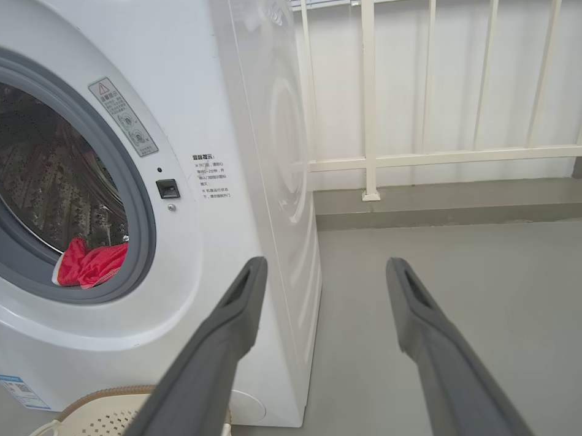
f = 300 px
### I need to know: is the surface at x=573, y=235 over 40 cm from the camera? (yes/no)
yes

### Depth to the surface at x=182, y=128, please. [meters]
0.307 m

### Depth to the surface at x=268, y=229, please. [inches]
15.0 in

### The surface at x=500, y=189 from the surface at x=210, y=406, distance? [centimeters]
149.3 cm

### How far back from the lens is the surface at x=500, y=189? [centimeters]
122.6 cm

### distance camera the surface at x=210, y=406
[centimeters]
6.0 cm

